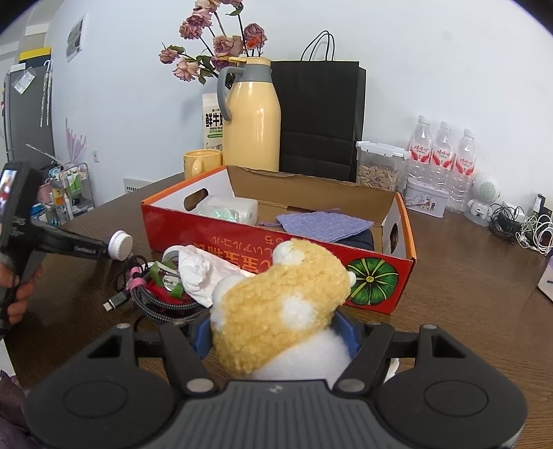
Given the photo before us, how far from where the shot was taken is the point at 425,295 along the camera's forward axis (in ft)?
0.917

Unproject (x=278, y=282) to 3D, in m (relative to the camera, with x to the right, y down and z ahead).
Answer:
(0.000, 0.015, 0.114)

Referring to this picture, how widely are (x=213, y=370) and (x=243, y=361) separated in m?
0.112

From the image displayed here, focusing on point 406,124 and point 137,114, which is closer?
point 406,124

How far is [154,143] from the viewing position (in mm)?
1018

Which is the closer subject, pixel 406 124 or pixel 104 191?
pixel 406 124

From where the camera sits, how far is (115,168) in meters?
1.250

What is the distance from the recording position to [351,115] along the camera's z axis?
52.1 centimetres

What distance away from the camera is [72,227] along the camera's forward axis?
15.56 inches

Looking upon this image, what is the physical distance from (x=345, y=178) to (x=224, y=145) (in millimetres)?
303

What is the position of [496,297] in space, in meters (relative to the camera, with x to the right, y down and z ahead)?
(0.321, 0.070, 0.270)

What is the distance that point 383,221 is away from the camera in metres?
0.423

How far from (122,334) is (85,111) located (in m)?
1.954

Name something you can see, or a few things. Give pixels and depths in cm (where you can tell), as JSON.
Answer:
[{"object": "red cardboard box", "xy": [376, 276], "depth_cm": 23.0}, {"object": "black bag", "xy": [317, 117], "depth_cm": 56.8}, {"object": "white cloth", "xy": [200, 269], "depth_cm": 23.3}, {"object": "coiled braided cable", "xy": [162, 304]}, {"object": "cap", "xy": [119, 245], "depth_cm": 25.0}]

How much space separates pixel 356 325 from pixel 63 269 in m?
0.394

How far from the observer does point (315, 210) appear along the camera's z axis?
46.0cm

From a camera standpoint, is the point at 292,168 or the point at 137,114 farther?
the point at 137,114

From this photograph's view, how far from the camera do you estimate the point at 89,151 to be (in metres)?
1.342
